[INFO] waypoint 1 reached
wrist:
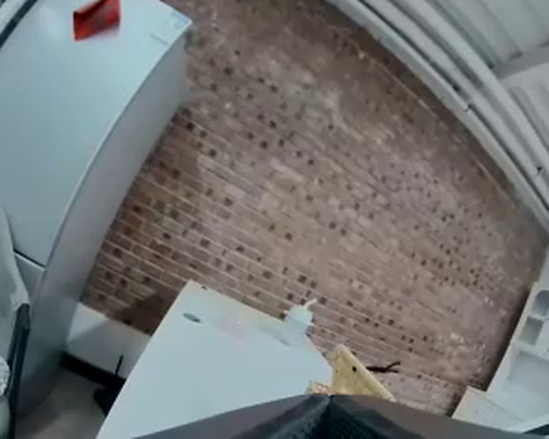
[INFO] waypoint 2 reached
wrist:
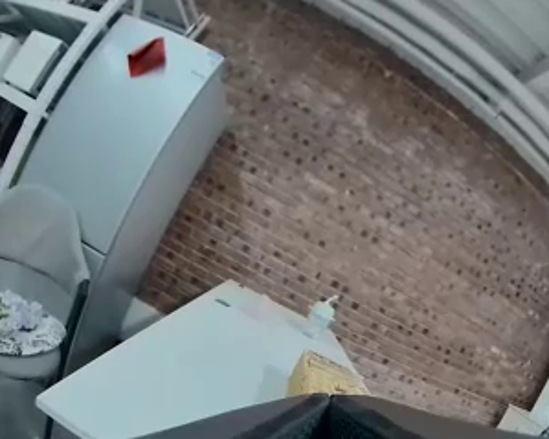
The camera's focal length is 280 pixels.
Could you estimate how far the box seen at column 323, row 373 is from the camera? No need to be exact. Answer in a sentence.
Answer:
The box seen at column 323, row 373 lies at roughly 0.5 m from the camera.
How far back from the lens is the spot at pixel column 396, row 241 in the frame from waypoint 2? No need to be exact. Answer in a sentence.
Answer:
The distance between the lens and the spot at pixel column 396, row 241 in the frame from waypoint 2 is 1.6 m.
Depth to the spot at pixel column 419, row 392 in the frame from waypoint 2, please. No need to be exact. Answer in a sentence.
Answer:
Relative to the camera, the spot at pixel column 419, row 392 in the frame from waypoint 2 sits at a depth of 1.5 m.
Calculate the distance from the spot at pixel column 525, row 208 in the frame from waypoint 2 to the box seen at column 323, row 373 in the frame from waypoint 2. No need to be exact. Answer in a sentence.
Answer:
From the spot at pixel column 525, row 208 in the frame from waypoint 2 to the box seen at column 323, row 373 in the frame from waypoint 2 it is 2.2 m.
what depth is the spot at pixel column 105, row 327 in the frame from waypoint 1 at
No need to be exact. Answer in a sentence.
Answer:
From where the picture was taken, the spot at pixel column 105, row 327 in the frame from waypoint 1 is about 1.3 m away.
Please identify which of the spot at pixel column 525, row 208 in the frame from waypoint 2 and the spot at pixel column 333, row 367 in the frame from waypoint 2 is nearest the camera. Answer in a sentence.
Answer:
Between the spot at pixel column 525, row 208 in the frame from waypoint 2 and the spot at pixel column 333, row 367 in the frame from waypoint 2, the one that comes first in depth is the spot at pixel column 333, row 367 in the frame from waypoint 2.
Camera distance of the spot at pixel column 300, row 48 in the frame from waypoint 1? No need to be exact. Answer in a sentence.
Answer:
The z-distance from the camera to the spot at pixel column 300, row 48 in the frame from waypoint 1 is 1.5 m.
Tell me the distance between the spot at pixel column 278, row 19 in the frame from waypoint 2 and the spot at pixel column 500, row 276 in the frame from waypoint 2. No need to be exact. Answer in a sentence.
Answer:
Going straight from the spot at pixel column 278, row 19 in the frame from waypoint 2 to the spot at pixel column 500, row 276 in the frame from waypoint 2 covers 2.4 m.
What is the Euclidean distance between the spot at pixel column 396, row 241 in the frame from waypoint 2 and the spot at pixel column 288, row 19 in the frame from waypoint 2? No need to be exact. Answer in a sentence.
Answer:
In the real scene, the spot at pixel column 396, row 241 in the frame from waypoint 2 and the spot at pixel column 288, row 19 in the frame from waypoint 2 are separated by 1.6 m, point to point.
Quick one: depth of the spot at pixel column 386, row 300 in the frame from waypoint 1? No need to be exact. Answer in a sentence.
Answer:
Relative to the camera, the spot at pixel column 386, row 300 in the frame from waypoint 1 sits at a depth of 1.6 m.
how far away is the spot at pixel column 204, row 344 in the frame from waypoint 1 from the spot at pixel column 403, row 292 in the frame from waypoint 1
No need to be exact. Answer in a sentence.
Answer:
The distance of the spot at pixel column 403, row 292 in the frame from waypoint 1 from the spot at pixel column 204, row 344 in the frame from waypoint 1 is about 1.5 m.
